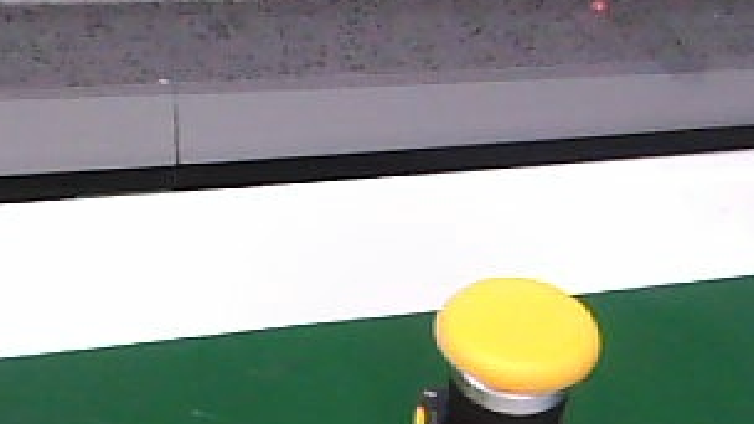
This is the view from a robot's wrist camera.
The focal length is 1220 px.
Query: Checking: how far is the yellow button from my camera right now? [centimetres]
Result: 28.8
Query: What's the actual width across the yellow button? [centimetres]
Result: 3.9
